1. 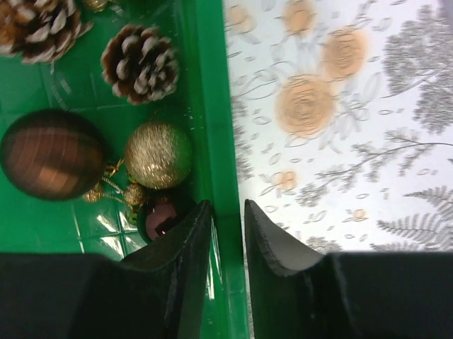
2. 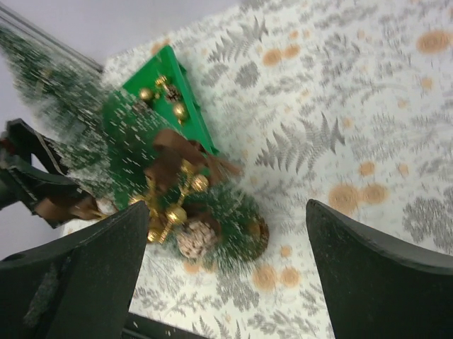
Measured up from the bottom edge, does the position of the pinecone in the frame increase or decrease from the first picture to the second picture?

decrease

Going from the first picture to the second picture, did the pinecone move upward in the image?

no

